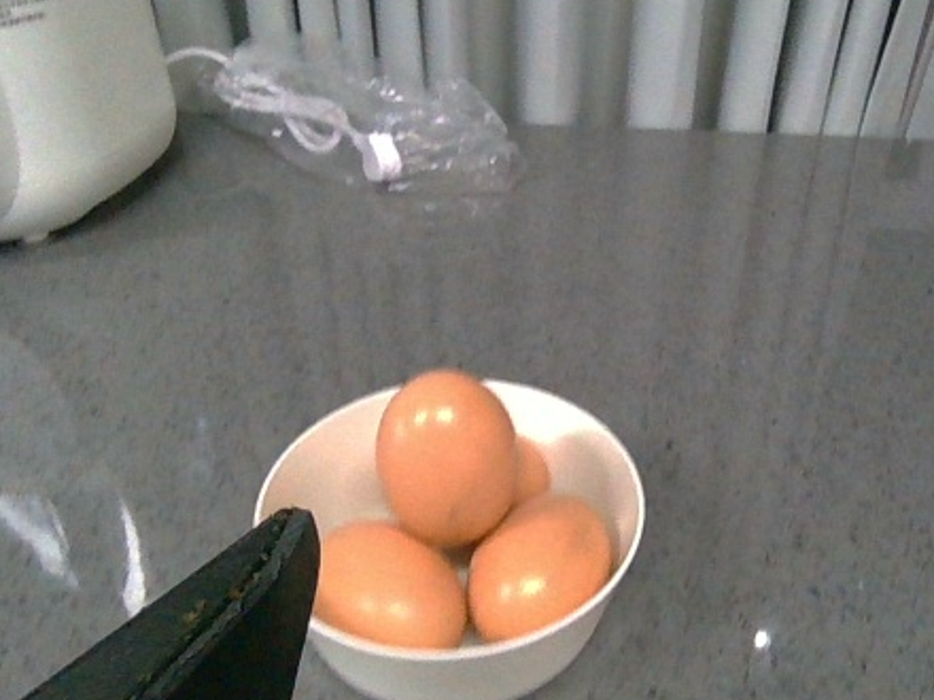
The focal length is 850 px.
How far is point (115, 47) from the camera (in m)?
0.476
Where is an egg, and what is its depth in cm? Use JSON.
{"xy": [446, 435], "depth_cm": 24.0}
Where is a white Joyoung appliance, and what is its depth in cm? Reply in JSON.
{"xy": [37, 107], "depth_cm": 42.9}
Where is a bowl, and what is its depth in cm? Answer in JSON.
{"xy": [325, 478], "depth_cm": 28.4}
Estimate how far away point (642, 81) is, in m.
0.705
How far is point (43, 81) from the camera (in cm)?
42.8
